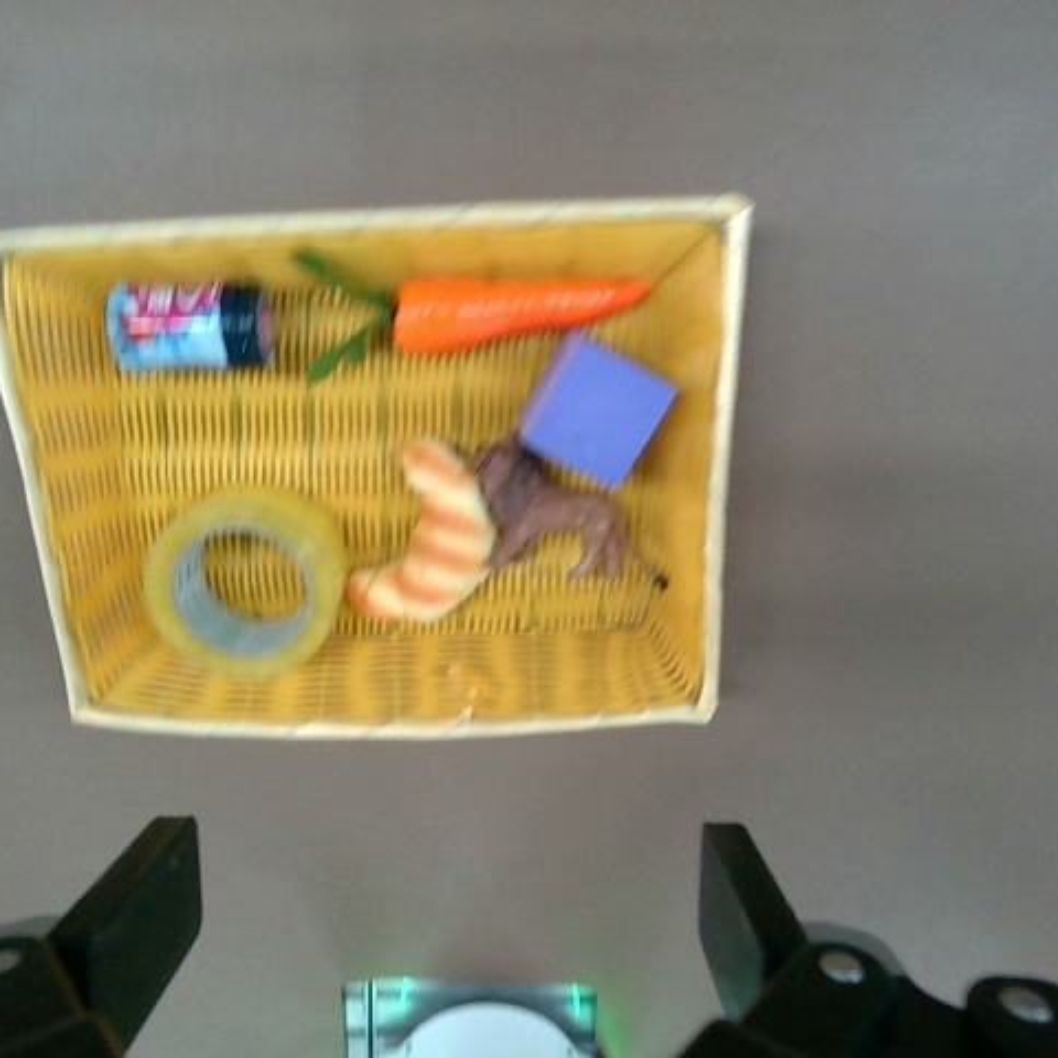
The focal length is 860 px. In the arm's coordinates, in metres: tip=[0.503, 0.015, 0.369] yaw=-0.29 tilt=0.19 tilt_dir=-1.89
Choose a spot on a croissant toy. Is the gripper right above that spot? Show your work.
Croissant toy: at (426, 536)
Spot straight below the gripper: (492, 455)
Gap right in the image: about -0.040 m
Gap up in the image: about -0.050 m
Image right, in the arm's axes = (cos(yaw), sin(yaw)) = (cos(-0.29), sin(-0.29)) = (0.958, -0.286)
Image up, in the arm's axes = (-sin(yaw), cos(yaw)) = (0.286, 0.958)
Move = gap right * image right + gap up * image up = -0.040 * (0.958, -0.286) + (-0.050) * (0.286, 0.958) = (-0.053, -0.036) m
Target = tip + move = (0.503, 0.015) + (-0.053, -0.036) = (0.450, -0.021) m
Length of the move = sqrt((-0.053)^2 + (-0.036)^2) = 0.064 m
Lined up (within 0.02 m)? 0.064 >= 0.02, so no
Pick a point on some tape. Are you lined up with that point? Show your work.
Tape: at (243, 580)
Spot straight below the gripper: (492, 455)
Gap right in the image: about -0.162 m
Gap up in the image: about -0.087 m
Image right, in the arm's axes = (cos(yaw), sin(yaw)) = (cos(-0.29), sin(-0.29)) = (0.958, -0.286)
Image up, in the arm's axes = (-sin(yaw), cos(yaw)) = (0.286, 0.958)
Move = gap right * image right + gap up * image up = -0.162 * (0.958, -0.286) + (-0.087) * (0.286, 0.958) = (-0.180, -0.037) m
Target = tip + move = (0.503, 0.015) + (-0.180, -0.037) = (0.323, -0.022) m
Length of the move = sqrt((-0.180)^2 + (-0.037)^2) = 0.184 m
Lined up (within 0.02 m)? 0.184 >= 0.02, so no
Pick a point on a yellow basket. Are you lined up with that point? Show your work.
Yellow basket: at (34, 472)
Spot straight below the gripper: (492, 455)
Gap right in the image: about -0.250 m
Gap up in the image: about 0.001 m
Image right, in the arm's axes = (cos(yaw), sin(yaw)) = (cos(-0.29), sin(-0.29)) = (0.958, -0.286)
Image up, in the arm's axes = (-sin(yaw), cos(yaw)) = (0.286, 0.958)
Move = gap right * image right + gap up * image up = -0.250 * (0.958, -0.286) + 0.001 * (0.286, 0.958) = (-0.239, 0.072) m
Target = tip + move = (0.503, 0.015) + (-0.239, 0.072) = (0.264, 0.087) m
Length of the move = sqrt((-0.239)^2 + 0.072^2) = 0.250 m
Lined up (within 0.02 m)? 0.250 >= 0.02, so no
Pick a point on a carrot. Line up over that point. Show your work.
Carrot: at (514, 307)
Spot straight below the gripper: (492, 455)
Gap right in the image: about 0.013 m
Gap up in the image: about 0.083 m
Image right, in the arm's axes = (cos(yaw), sin(yaw)) = (cos(-0.29), sin(-0.29)) = (0.958, -0.286)
Image up, in the arm's axes = (-sin(yaw), cos(yaw)) = (0.286, 0.958)
Move = gap right * image right + gap up * image up = 0.013 * (0.958, -0.286) + 0.083 * (0.286, 0.958) = (0.036, 0.076) m
Target = tip + move = (0.503, 0.015) + (0.036, 0.076) = (0.539, 0.091) m
Length of the move = sqrt(0.036^2 + 0.076^2) = 0.084 m
Already lined up (within 0.02 m)? 0.084 >= 0.02, so no
